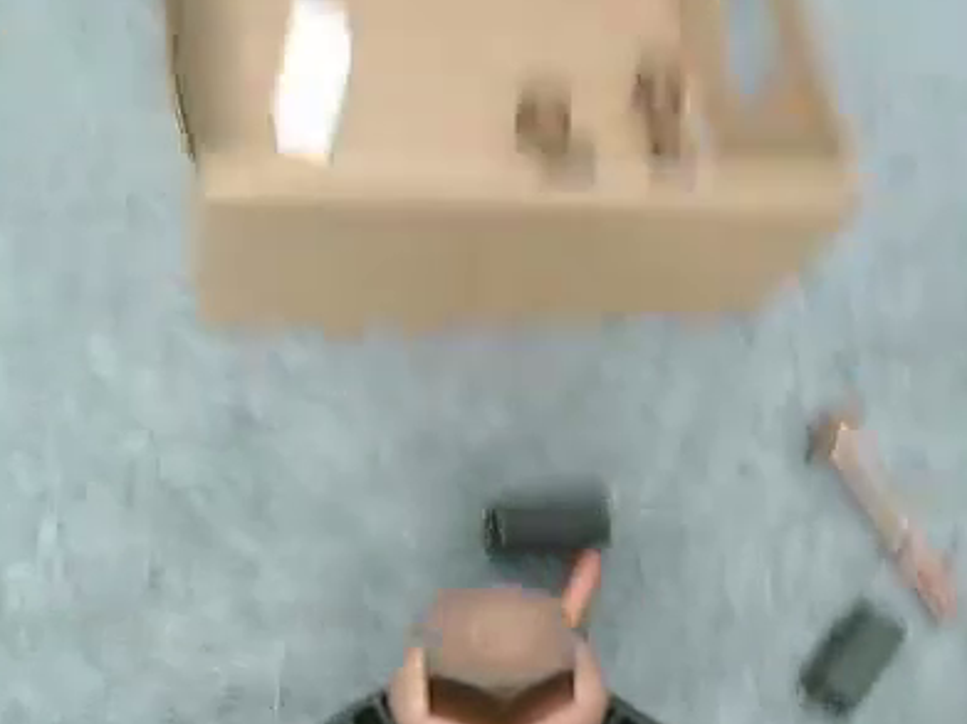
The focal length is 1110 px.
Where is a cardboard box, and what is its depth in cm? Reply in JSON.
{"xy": [426, 226], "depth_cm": 29.9}
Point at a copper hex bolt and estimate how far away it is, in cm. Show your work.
Pixel: (839, 433)
Edge pixels: (822, 419), (941, 618)
Size in pixels = sqrt((941 - 822)**2 + (618 - 419)**2) = 232 px
Physical size ~ 7.5 cm
Depth = focal length * physical size / size in pixels = 1110 * 7.5 / 232 = 35.9 cm
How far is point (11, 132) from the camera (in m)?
0.337
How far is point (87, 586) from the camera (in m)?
0.295
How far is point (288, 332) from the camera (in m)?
0.338
